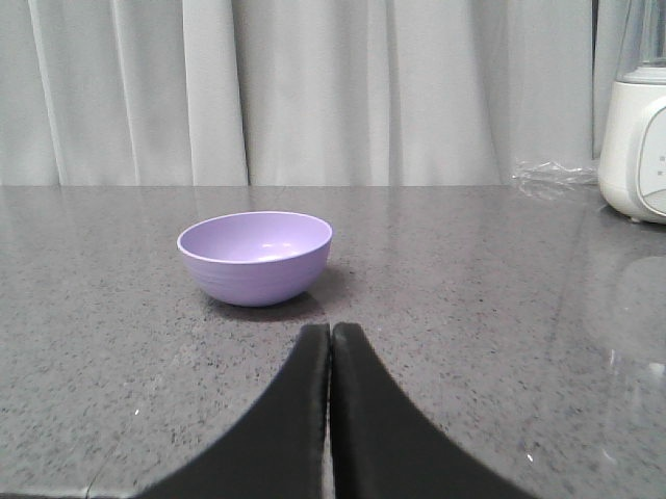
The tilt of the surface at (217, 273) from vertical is 12 degrees.
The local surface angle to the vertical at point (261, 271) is 12 degrees.
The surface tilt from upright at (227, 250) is 40 degrees.
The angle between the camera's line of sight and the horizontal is 21 degrees.
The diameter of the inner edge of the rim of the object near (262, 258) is 5.0 inches.
